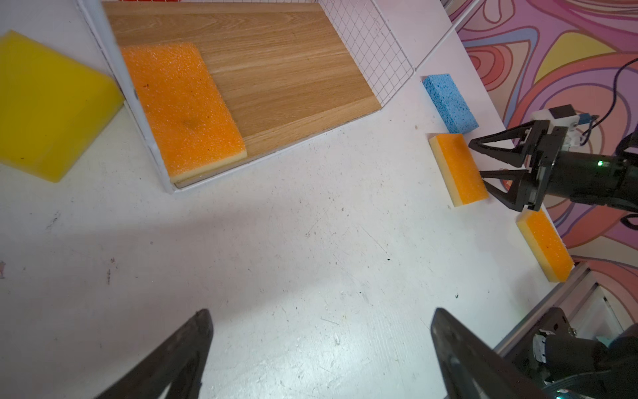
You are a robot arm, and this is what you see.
Does the yellow sponge at pixel (60, 101) appear somewhere other than left of the photo's centre? No.
To slide the yellow sponge at pixel (60, 101) until it touches the orange rectangular foam sponge at pixel (198, 137), which way, right or left, must the yellow sponge at pixel (60, 101) be pushed as seen in the image? Right.
